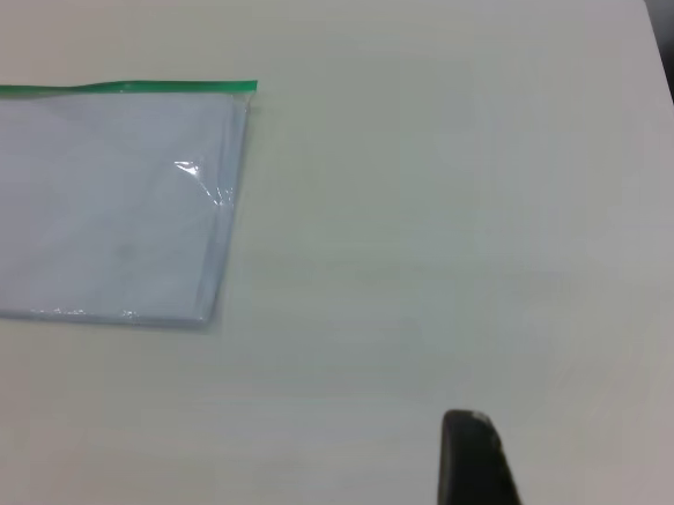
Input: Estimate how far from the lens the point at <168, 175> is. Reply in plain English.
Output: The photo places the point at <168, 175> at a depth of 23 inches.
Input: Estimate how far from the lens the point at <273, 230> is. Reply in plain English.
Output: The photo places the point at <273, 230> at a depth of 22 inches.
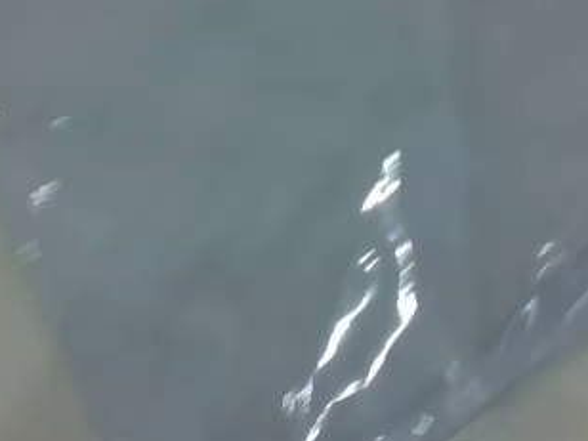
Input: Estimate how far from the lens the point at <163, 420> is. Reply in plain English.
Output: The photo places the point at <163, 420> at a depth of 13 inches.
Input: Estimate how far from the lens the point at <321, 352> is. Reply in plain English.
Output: The photo places the point at <321, 352> at a depth of 13 inches.
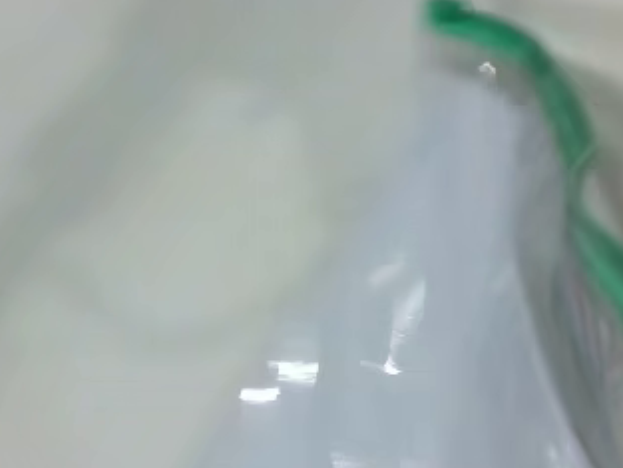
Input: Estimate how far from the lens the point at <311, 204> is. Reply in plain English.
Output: The photo places the point at <311, 204> at a depth of 16 inches.
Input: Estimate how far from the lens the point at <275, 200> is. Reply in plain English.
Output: The photo places the point at <275, 200> at a depth of 16 inches.
